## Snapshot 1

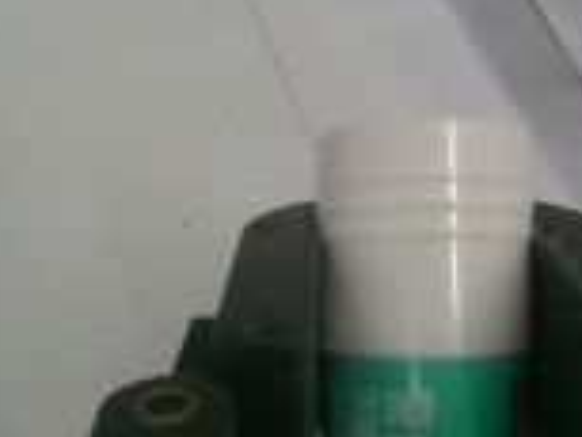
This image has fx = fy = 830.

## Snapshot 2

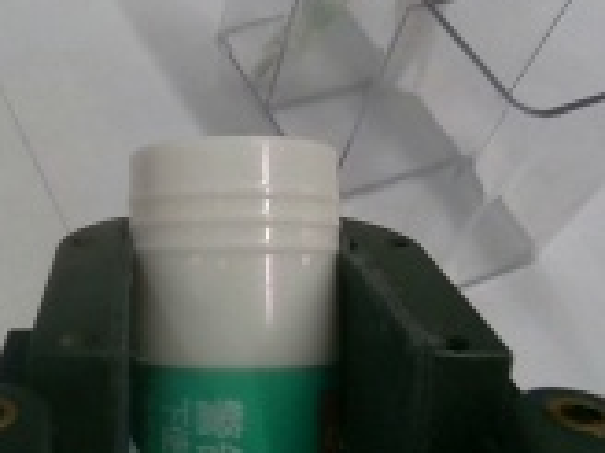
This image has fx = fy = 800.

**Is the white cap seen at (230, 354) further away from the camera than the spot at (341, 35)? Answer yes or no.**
no

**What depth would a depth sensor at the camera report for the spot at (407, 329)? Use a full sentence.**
Looking through the camera, the spot at (407, 329) is about 8.0 centimetres away.

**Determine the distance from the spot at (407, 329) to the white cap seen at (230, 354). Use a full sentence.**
From the spot at (407, 329) to the white cap seen at (230, 354) it is 1.9 centimetres.

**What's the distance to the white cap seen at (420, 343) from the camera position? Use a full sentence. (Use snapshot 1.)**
The camera sees the white cap seen at (420, 343) at a depth of 8.6 centimetres.

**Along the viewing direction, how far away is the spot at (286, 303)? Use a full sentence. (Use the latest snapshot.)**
The distance between the lens and the spot at (286, 303) is 9.0 centimetres.

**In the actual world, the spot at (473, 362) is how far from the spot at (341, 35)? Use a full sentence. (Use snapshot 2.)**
The spot at (473, 362) and the spot at (341, 35) sit about 16.2 centimetres from each other.

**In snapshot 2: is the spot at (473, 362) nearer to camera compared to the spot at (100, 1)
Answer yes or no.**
yes

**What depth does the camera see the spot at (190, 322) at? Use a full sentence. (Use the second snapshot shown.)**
Looking through the camera, the spot at (190, 322) is about 8.8 centimetres away.

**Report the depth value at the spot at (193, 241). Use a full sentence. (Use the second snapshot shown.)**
From the lens, the spot at (193, 241) is about 8.9 centimetres away.

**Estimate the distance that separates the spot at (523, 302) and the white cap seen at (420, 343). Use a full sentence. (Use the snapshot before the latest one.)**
The 3D distance between the spot at (523, 302) and the white cap seen at (420, 343) comes to 1.4 centimetres.

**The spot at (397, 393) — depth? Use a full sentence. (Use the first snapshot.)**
The image puts the spot at (397, 393) at a depth of 8.6 centimetres.

